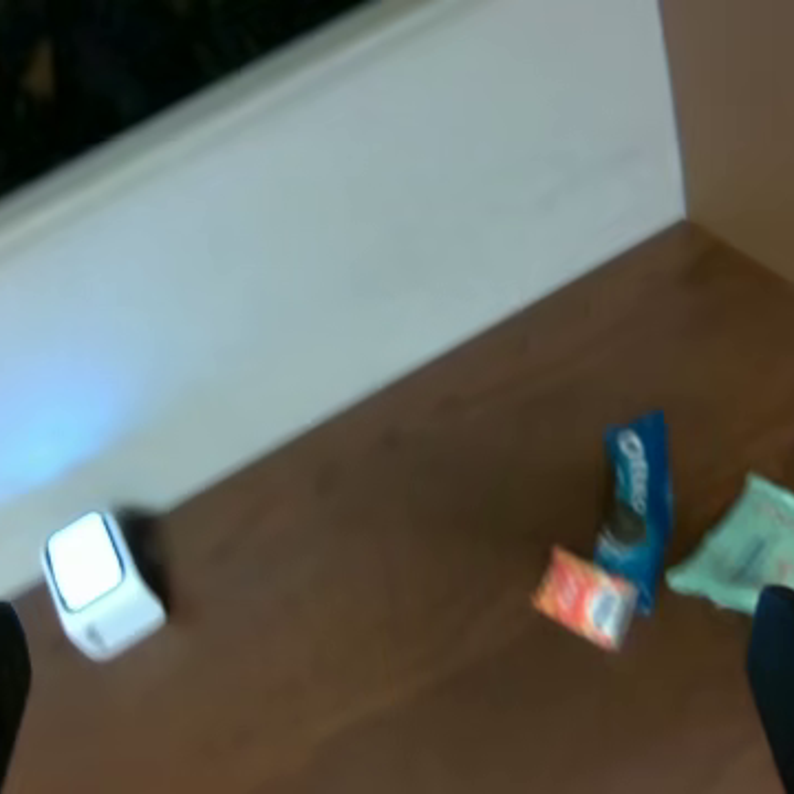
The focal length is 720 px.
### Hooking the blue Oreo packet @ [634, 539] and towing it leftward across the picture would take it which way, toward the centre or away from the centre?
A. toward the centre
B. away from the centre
A. toward the centre

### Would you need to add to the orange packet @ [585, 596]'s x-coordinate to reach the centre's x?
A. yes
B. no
B. no

